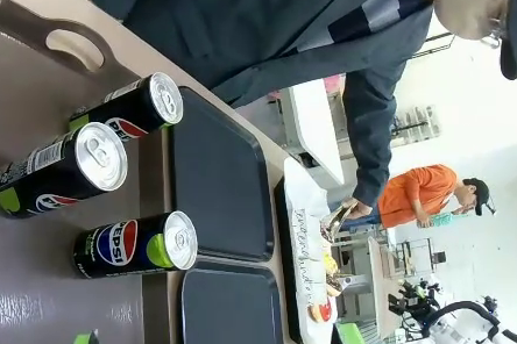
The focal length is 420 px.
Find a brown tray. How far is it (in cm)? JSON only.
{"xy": [13, 303], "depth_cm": 33.7}
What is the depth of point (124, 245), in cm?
36.1
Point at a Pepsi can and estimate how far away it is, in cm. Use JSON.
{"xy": [144, 106], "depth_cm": 37.0}
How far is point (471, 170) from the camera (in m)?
2.958
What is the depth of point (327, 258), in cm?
100.2
